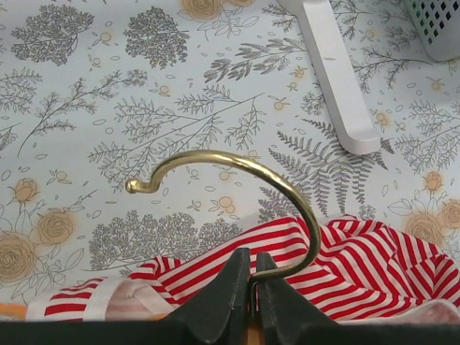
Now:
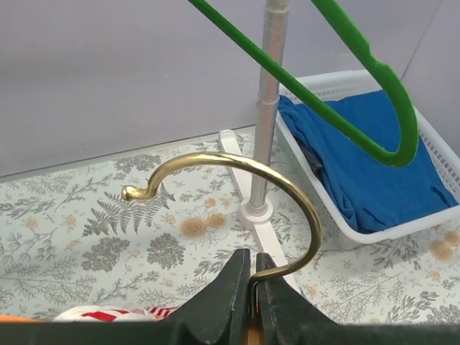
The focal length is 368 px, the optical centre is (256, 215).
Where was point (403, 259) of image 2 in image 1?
out of view
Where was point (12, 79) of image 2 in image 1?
out of view
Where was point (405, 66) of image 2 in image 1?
out of view
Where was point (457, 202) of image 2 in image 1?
out of view
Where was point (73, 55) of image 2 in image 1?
out of view
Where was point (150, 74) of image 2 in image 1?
out of view
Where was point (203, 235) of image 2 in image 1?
[217, 16]
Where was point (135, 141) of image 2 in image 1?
out of view
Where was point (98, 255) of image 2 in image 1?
[41, 37]
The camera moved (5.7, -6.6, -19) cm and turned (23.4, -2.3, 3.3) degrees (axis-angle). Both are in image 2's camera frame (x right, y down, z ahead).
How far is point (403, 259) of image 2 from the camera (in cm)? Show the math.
Match in image 1: out of view, so can't triangulate
Estimated depth ≈ 61.6 cm
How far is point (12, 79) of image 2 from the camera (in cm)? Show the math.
Match in image 1: out of view, so can't triangulate
Estimated depth ≈ 51.3 cm
